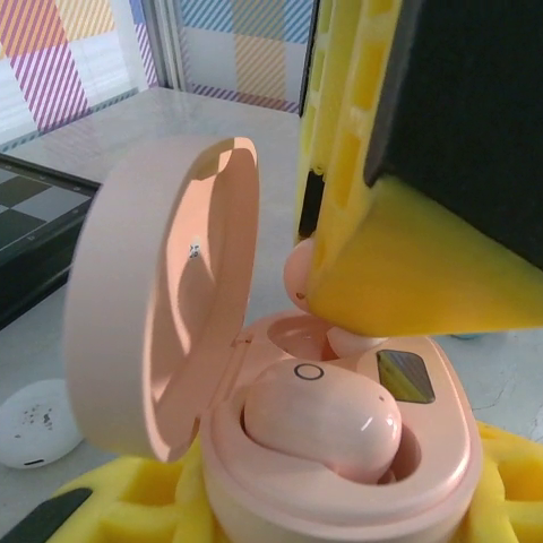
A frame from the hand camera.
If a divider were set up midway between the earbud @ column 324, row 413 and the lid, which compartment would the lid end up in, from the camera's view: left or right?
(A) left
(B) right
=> (A) left
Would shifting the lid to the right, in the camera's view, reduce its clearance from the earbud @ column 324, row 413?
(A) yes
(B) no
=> (A) yes
